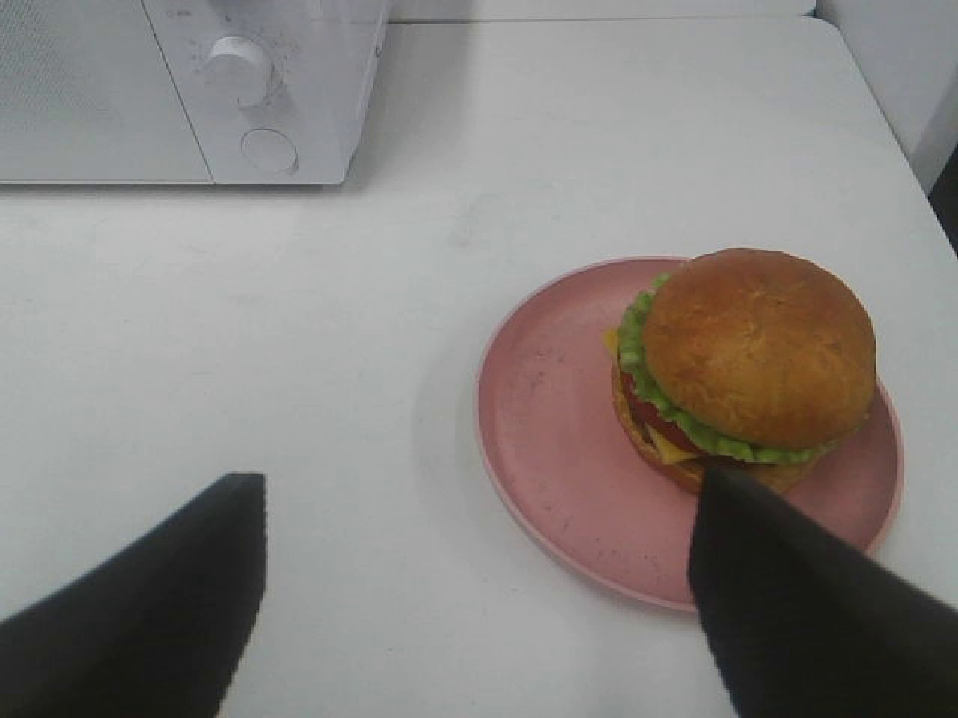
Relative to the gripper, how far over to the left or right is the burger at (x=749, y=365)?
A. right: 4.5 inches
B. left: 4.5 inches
A
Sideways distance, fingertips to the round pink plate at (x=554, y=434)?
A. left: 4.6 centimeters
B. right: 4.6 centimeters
B
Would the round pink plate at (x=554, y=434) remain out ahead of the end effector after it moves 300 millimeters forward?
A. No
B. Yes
A
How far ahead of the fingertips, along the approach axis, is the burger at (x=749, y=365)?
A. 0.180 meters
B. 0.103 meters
A
